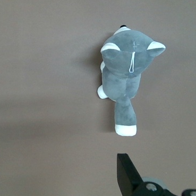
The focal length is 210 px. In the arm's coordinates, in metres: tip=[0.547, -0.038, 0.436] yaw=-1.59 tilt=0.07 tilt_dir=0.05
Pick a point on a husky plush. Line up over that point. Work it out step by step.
Husky plush: at (128, 78)
Going straight down, the gripper lands at: (66, 95)
Gap right in the picture ~ 0.154 m
Gap up in the picture ~ 0.052 m
Picture right, in the arm's axes = (cos(yaw), sin(yaw)) = (cos(-1.59), sin(-1.59)) = (-0.019, -1.000)
Picture up, in the arm's axes = (-sin(yaw), cos(yaw)) = (1.000, -0.019)
Move = gap right * picture right + gap up * picture up = 0.154 * (-0.019, -1.000) + 0.052 * (1.000, -0.019) = (0.049, -0.155) m
New position = tip + move = (0.547, -0.038) + (0.049, -0.155) = (0.596, -0.193) m
Distance to move = sqrt(0.049**2 + (-0.155)**2) = 0.163 m
Lined up before moving (within 0.02 m)? 0.163 >= 0.02, so no
